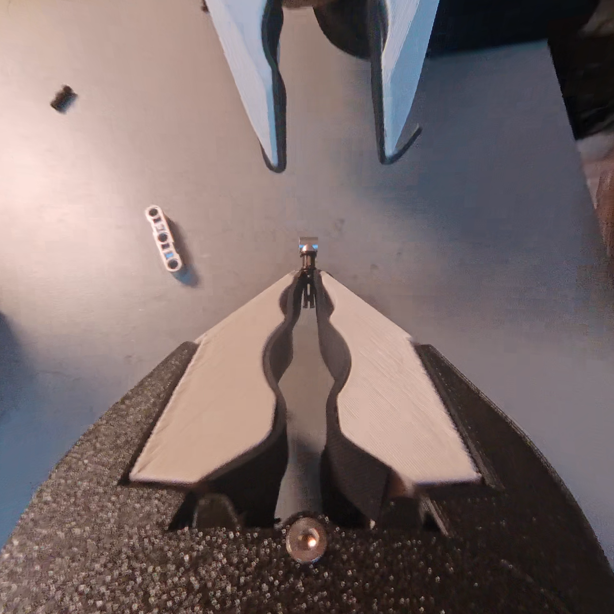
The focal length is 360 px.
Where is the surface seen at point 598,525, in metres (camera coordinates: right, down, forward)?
(0.115, 0.086, 0.137)

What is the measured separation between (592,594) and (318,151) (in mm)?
203

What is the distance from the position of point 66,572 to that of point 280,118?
0.427 ft

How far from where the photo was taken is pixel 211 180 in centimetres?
19.7

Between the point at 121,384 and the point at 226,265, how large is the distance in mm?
73

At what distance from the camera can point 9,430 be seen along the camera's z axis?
0.154 meters

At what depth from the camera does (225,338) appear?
0.323 feet

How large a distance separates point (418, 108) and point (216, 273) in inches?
6.05

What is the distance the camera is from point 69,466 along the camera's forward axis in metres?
0.067

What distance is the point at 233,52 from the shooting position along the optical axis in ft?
0.396

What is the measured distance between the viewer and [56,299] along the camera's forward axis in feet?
0.574

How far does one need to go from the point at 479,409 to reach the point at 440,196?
0.144 metres

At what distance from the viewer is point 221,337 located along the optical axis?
3.90 inches

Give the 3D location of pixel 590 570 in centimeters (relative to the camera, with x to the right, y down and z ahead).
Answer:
(4.2, 3.9, 5.1)

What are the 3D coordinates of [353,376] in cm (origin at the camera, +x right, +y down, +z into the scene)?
(1.1, 1.7, 8.5)

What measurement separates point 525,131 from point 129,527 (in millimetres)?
253

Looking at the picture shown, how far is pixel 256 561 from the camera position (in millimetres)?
49

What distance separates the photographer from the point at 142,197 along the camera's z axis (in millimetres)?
194
